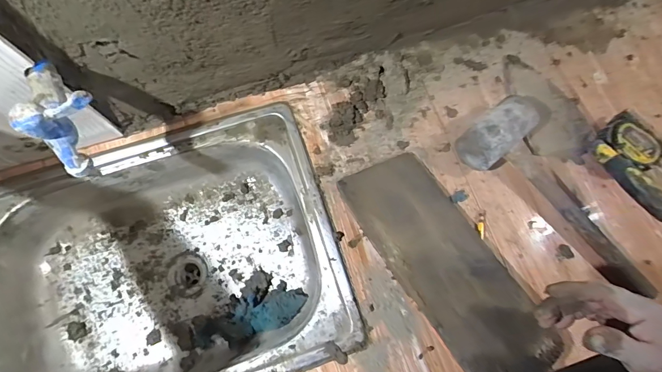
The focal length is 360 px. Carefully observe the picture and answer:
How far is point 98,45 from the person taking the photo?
1.421ft

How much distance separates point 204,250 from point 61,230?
255mm

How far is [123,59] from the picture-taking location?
46.0 centimetres

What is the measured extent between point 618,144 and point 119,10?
0.673 m

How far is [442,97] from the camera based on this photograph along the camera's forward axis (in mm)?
608

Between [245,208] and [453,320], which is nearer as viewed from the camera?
[453,320]

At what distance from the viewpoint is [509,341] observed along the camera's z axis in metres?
0.439

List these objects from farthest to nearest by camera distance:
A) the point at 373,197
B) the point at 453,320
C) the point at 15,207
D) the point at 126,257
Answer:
the point at 126,257 → the point at 15,207 → the point at 373,197 → the point at 453,320

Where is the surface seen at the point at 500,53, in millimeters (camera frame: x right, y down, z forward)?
(293, -229, 630)

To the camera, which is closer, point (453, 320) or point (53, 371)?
point (453, 320)

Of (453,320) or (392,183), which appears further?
(392,183)

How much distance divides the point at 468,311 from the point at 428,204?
15.1cm

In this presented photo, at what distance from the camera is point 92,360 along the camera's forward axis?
607 millimetres

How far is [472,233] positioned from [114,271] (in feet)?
2.030

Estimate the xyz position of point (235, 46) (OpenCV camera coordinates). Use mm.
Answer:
(-131, -191, 498)

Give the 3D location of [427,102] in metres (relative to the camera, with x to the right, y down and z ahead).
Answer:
(0.159, -0.137, 0.597)

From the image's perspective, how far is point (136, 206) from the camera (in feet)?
2.195

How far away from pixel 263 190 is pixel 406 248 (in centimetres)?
32.3

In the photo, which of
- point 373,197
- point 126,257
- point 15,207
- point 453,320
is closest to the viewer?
point 453,320

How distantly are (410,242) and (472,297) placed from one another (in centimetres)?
10.5

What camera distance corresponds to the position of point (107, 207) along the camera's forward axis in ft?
2.161

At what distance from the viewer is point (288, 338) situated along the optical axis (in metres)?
0.515

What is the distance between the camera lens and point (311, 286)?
2.059 ft
